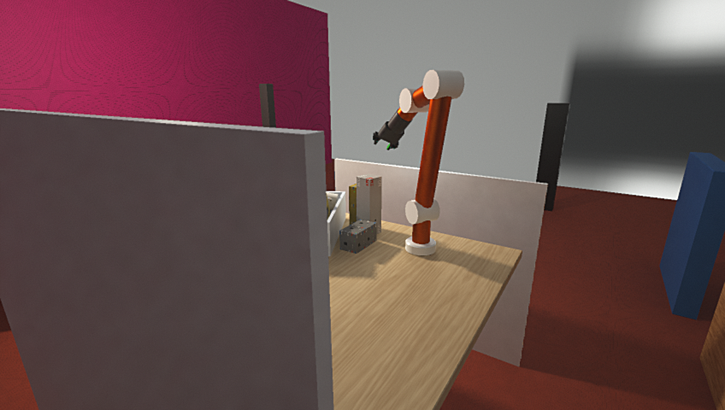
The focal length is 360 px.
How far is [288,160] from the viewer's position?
0.24 meters

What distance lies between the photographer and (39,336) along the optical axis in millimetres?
808

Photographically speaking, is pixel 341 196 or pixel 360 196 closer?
pixel 360 196

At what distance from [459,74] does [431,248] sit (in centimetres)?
54.7

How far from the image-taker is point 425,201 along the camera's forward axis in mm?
1168

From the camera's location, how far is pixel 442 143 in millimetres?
1092

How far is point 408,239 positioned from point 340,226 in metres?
0.30

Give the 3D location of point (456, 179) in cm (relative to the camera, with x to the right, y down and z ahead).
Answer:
(43.9, -11.7, 168.8)

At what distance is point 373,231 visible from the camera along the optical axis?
51.44 inches

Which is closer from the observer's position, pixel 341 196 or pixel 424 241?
pixel 424 241

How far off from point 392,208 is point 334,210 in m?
0.68

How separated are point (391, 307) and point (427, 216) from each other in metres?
0.37

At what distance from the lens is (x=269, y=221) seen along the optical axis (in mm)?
273

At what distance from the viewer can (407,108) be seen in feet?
3.98

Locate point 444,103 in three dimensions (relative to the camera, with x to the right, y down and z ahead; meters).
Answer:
(0.231, -0.287, 1.029)

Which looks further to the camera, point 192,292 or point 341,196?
point 341,196

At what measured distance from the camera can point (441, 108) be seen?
1.03 meters

